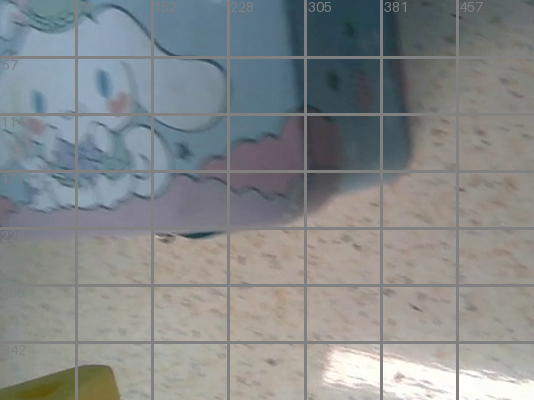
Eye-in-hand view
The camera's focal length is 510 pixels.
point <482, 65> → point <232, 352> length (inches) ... 6.7
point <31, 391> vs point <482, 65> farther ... point <482, 65>
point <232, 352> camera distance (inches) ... 9.7
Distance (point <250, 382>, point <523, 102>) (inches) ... 6.8
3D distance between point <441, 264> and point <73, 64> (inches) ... 5.5
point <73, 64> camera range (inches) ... 6.4
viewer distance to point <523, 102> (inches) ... 6.0
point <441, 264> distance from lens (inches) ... 7.0
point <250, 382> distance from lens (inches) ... 9.5
